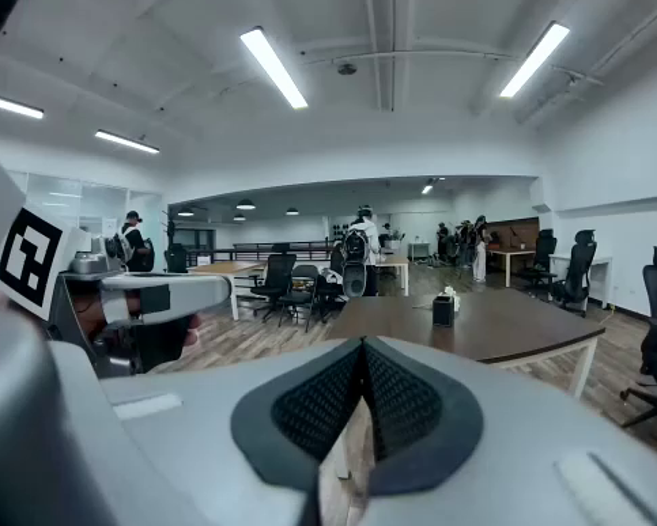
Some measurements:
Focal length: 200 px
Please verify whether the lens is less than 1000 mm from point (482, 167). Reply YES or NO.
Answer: NO.
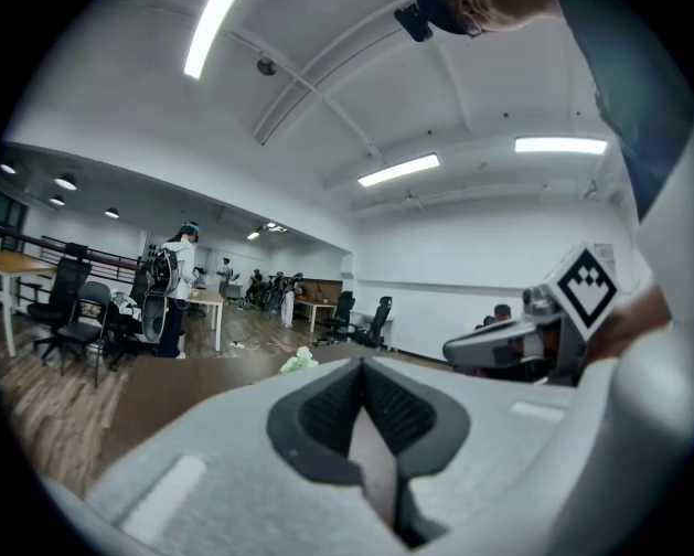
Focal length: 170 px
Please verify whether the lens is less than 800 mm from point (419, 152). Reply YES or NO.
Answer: NO.
